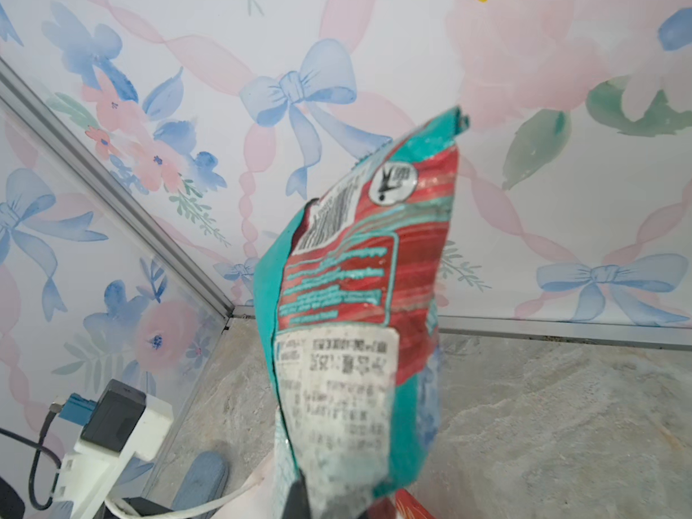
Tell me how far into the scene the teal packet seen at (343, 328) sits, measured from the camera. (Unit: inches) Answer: 2.9
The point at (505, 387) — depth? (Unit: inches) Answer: 19.7
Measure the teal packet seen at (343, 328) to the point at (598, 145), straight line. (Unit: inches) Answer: 15.4
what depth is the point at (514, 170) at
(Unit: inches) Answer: 16.2
